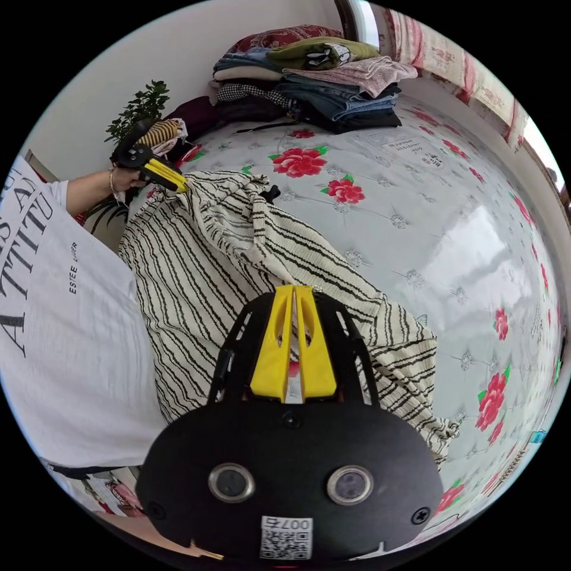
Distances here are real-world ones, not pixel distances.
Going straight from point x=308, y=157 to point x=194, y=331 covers 59.7 cm.
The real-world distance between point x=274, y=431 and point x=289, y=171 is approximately 56.0 cm.
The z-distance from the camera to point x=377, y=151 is 42.1 cm.
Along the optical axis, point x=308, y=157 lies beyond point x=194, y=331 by 12.9 cm.
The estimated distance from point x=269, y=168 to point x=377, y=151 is 39.8 cm.
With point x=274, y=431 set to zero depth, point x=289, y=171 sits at 39.0 cm.
